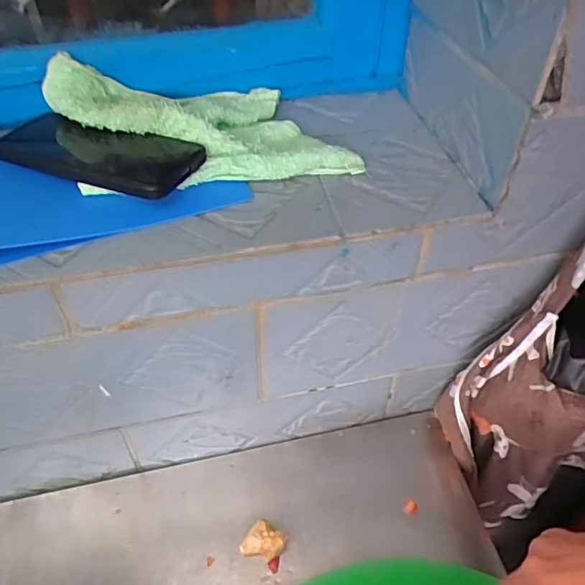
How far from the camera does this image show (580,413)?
460mm

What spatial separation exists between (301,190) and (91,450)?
1.094ft

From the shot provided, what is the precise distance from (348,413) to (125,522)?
25.8cm

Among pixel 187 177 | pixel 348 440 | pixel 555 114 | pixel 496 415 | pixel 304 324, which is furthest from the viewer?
pixel 348 440

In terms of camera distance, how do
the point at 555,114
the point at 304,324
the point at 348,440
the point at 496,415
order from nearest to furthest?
the point at 555,114, the point at 304,324, the point at 496,415, the point at 348,440

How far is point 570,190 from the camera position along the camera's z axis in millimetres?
428

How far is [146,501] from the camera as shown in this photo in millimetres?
572

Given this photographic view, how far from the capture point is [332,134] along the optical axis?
50.3 centimetres

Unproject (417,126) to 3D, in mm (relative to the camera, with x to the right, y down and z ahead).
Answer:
(120, -158, 521)

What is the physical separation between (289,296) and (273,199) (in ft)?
0.260

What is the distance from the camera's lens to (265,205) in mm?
432

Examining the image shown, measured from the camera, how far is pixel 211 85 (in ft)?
1.662

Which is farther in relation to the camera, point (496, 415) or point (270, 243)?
point (496, 415)

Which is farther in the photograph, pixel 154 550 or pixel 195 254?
pixel 154 550

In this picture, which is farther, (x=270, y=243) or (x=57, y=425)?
(x=57, y=425)

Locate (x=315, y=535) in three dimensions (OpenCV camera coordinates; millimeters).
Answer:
(24, 245, 552)

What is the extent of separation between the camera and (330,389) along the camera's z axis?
22.12 inches

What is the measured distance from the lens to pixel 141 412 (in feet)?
1.686

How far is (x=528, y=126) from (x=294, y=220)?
0.580 ft

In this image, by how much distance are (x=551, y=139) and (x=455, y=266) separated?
0.412 ft

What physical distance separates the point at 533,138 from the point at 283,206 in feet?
0.615

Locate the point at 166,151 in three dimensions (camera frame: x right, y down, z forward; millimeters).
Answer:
(-110, -122, 474)

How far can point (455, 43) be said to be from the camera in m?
0.445
